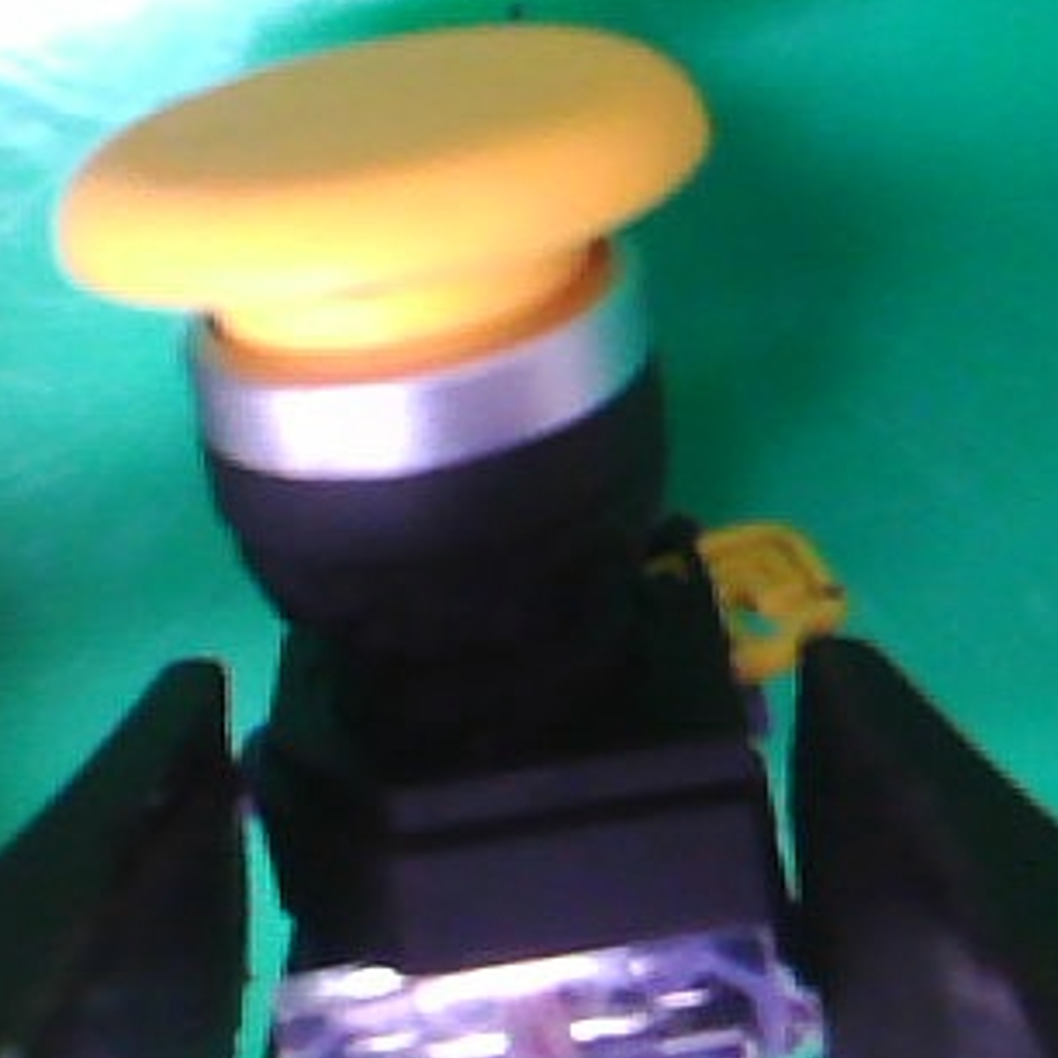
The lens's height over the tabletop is 5.3 inches.
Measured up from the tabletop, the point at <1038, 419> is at 0.0 inches.
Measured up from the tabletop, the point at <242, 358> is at 1.6 inches.
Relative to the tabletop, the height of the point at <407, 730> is 1.8 inches.
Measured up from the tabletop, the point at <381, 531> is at 1.8 inches.
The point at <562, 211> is 1.6 inches above the tabletop.
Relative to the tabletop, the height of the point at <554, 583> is 1.8 inches.
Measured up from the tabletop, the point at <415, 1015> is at 1.9 inches.
